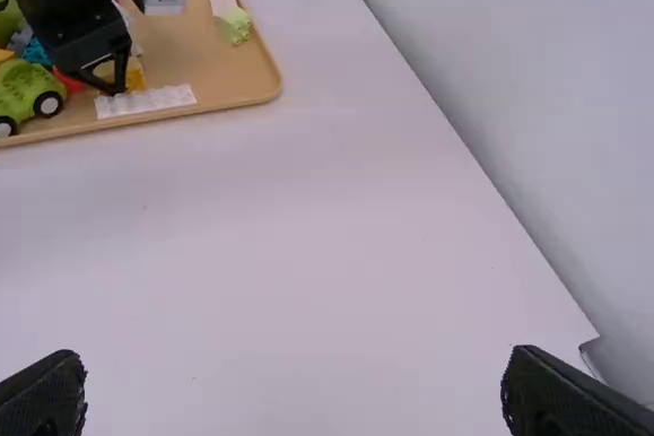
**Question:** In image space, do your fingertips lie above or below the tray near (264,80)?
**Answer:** Below.

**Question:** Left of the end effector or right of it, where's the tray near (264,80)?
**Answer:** left

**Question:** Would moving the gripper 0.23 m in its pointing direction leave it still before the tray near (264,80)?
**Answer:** Yes.

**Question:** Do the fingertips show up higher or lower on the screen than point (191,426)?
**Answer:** Higher.

